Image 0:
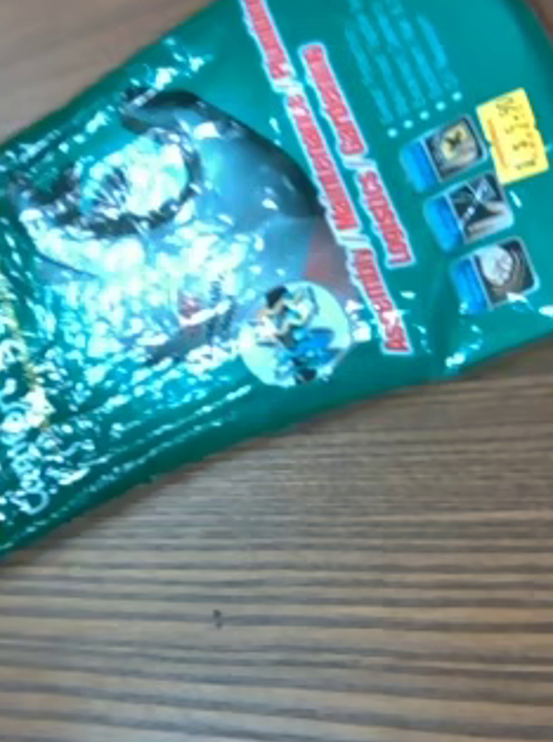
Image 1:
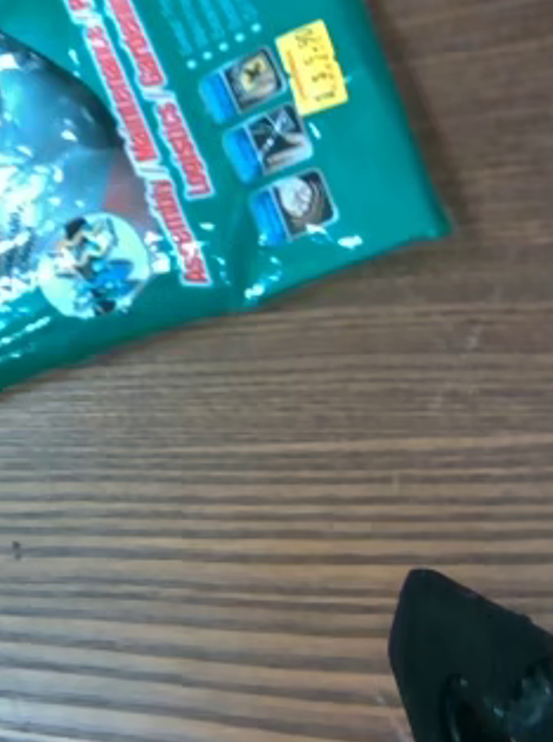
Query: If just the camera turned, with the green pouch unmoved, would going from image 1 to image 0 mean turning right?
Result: no
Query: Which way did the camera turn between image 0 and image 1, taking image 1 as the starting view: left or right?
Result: left
